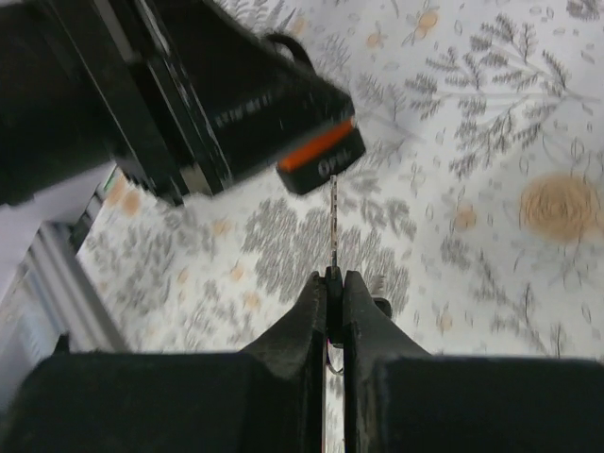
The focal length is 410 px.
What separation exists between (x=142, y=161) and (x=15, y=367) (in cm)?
56.8

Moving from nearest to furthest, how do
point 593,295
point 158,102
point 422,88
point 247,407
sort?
point 247,407, point 158,102, point 593,295, point 422,88

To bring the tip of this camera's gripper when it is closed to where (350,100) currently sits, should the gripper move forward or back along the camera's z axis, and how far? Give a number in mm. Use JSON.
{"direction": "forward", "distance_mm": 43}

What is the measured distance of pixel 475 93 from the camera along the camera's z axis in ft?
0.832

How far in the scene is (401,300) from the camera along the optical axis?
0.870 feet

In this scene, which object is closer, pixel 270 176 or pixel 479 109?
pixel 479 109

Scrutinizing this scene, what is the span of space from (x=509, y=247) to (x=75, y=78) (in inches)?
8.78

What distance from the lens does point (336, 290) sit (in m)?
0.121

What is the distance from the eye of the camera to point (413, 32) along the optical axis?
0.285 metres

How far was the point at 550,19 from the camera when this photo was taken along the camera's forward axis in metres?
0.233

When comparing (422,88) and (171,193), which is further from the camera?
(422,88)

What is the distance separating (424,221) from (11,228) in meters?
0.531

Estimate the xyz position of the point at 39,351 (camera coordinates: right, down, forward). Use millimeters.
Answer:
(-319, 153, 523)

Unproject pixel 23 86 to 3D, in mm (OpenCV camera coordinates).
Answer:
(-78, -40, 122)

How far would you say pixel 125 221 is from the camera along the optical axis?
0.456 metres

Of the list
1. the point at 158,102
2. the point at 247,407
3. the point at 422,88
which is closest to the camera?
the point at 247,407

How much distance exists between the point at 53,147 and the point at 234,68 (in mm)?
65

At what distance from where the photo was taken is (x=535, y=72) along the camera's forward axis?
0.768 ft

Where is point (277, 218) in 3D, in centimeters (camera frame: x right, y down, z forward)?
(-1.9, -0.6, 33.5)

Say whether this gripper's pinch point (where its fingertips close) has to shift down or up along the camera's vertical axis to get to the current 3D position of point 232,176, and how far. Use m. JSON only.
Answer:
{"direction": "up", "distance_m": 0.038}

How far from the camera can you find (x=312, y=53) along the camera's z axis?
1.101 ft

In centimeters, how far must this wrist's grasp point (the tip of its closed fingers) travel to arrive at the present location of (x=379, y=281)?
13.5

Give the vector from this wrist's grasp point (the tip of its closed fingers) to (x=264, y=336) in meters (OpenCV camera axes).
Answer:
(-0.021, 0.004, -0.058)

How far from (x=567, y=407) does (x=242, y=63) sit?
151 millimetres

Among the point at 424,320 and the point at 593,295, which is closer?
the point at 593,295

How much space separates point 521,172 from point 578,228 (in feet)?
0.147

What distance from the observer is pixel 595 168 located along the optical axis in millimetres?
210
